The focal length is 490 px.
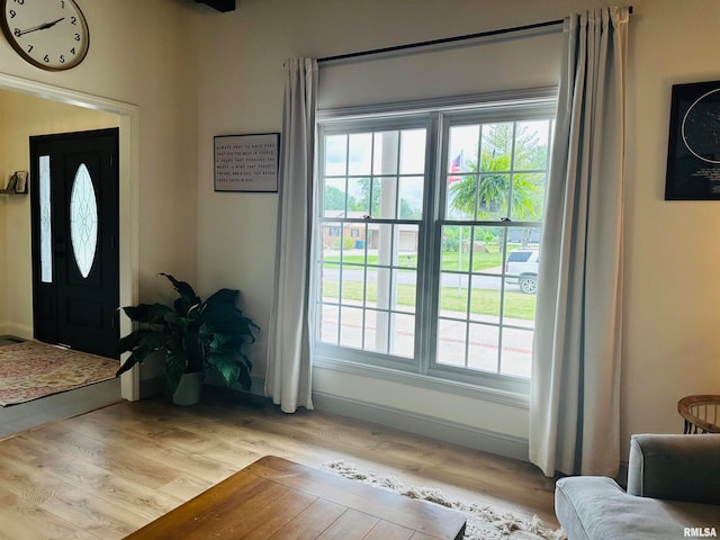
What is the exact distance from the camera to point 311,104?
3.28 metres

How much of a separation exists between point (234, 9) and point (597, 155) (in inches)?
109

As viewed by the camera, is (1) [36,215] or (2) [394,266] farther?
(1) [36,215]

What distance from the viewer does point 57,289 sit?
192 inches

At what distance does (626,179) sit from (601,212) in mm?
210

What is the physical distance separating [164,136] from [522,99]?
2.57 meters

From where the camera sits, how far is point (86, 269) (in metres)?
4.65

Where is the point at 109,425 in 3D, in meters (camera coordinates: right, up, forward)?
(-1.61, -1.00, 3.17)

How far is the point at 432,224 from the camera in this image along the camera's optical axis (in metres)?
3.08

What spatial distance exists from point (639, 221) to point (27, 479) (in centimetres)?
334

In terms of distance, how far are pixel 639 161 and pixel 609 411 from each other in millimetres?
1265

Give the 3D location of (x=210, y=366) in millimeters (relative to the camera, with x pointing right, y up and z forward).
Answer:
(-1090, -703, 3611)

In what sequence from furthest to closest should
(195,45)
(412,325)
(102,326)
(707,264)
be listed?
(102,326), (195,45), (412,325), (707,264)

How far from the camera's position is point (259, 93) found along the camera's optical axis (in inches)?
141

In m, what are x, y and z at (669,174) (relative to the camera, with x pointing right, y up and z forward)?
(1.51, 0.46, 2.40)

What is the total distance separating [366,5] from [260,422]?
9.20 ft

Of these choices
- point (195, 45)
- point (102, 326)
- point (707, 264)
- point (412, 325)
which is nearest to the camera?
point (707, 264)

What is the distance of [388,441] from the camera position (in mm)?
3049

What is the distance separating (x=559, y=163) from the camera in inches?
101

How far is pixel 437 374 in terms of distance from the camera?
3133 mm

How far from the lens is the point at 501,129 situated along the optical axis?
2879 millimetres

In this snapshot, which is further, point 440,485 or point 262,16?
point 262,16

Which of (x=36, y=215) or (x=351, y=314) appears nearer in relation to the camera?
(x=351, y=314)
